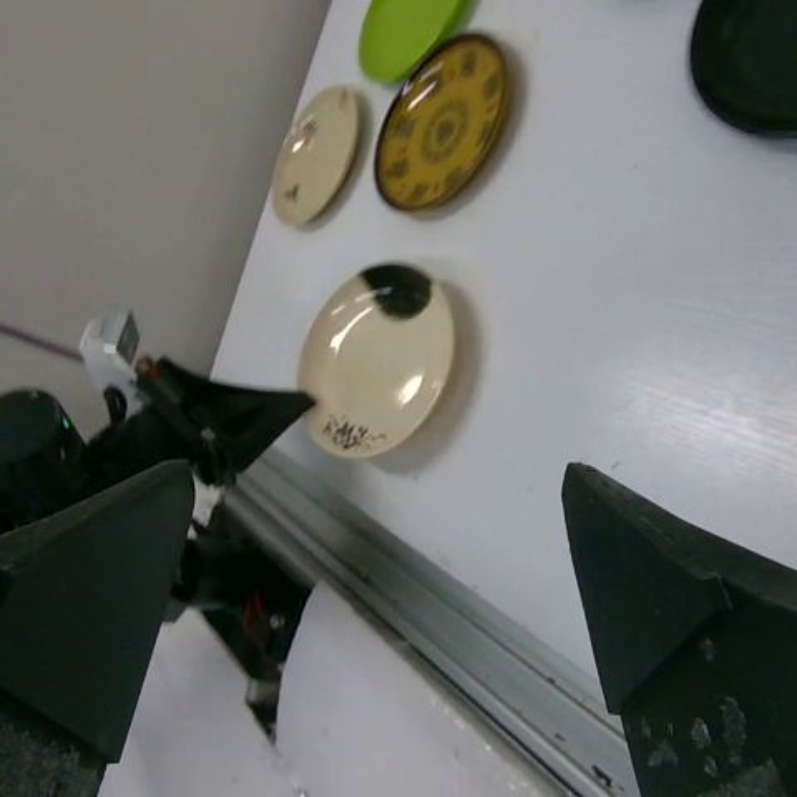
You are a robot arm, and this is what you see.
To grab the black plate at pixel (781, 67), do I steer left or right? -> Right
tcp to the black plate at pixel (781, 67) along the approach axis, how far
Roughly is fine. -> ~25 cm
